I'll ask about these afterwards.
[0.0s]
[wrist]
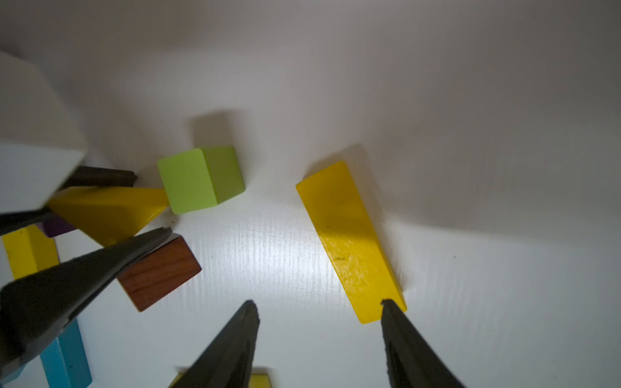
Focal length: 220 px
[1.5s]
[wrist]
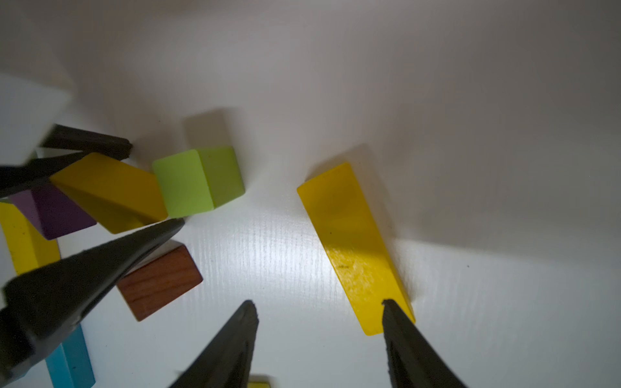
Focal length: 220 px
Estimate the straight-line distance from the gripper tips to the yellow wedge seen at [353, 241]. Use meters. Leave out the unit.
0.037
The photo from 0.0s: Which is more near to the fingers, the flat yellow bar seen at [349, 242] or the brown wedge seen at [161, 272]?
flat yellow bar
